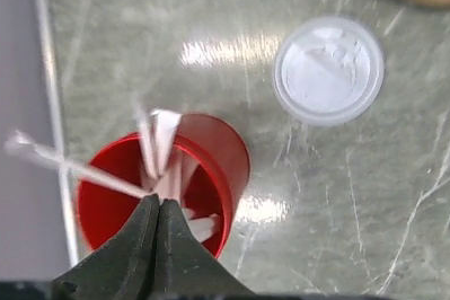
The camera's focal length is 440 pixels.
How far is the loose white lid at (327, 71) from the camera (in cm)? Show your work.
Real size ≈ 9.3 cm
Edge pixels: (274, 71), (384, 71)
Apparent size = 384 − 274 = 110 px
Distance = focal length × real size / apparent size = 440 × 9.3 / 110 = 37.2 cm
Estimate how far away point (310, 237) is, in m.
0.424
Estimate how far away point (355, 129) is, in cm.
39.7
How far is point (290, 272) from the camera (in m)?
0.435
